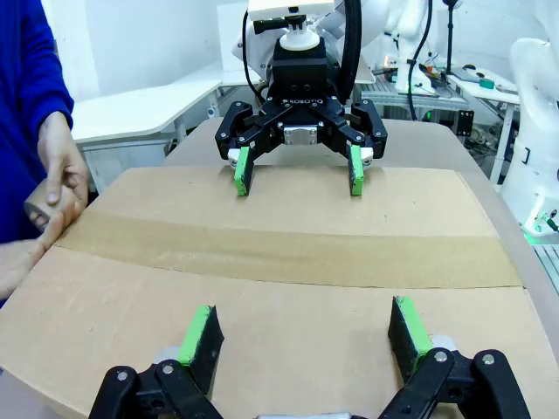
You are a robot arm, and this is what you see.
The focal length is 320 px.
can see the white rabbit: Nope
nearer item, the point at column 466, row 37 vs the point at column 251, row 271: point at column 251, row 271
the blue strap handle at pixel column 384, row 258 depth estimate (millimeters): Not in view
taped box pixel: column 263, row 289
